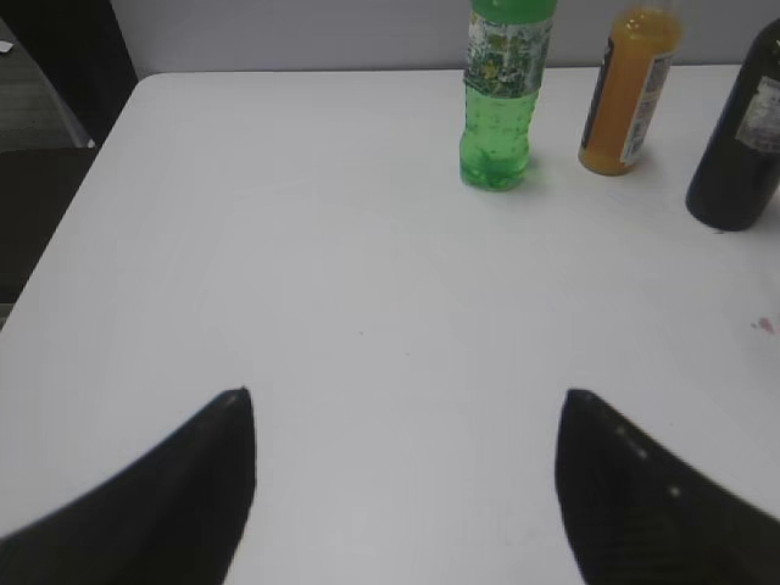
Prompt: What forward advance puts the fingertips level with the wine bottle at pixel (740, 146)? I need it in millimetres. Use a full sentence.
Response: Depth-wise, along the approach, the wine bottle at pixel (740, 146) lies in front of the fingers by 294 mm.

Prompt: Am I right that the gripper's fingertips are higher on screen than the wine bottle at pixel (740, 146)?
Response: No.

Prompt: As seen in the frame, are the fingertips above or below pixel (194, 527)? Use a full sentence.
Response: The fingertips appear above pixel (194, 527) in the frame.

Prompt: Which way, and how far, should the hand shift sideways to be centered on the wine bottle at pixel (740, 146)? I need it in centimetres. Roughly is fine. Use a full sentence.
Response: The horizontal offset in the image from the tool tip to the wine bottle at pixel (740, 146) is 22 cm right.

